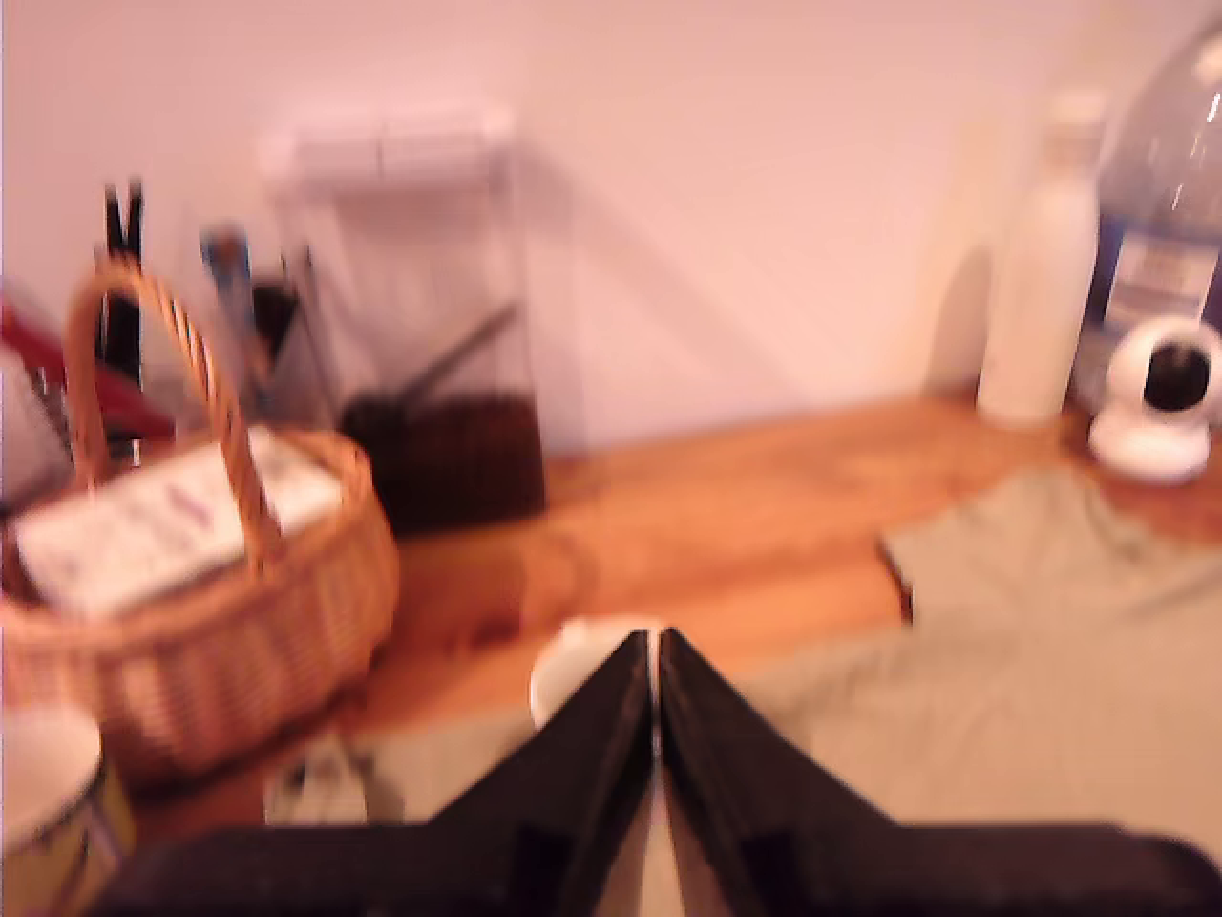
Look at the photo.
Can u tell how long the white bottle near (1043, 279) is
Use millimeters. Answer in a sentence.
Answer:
The longest measurement of the white bottle near (1043, 279) is around 262 mm.
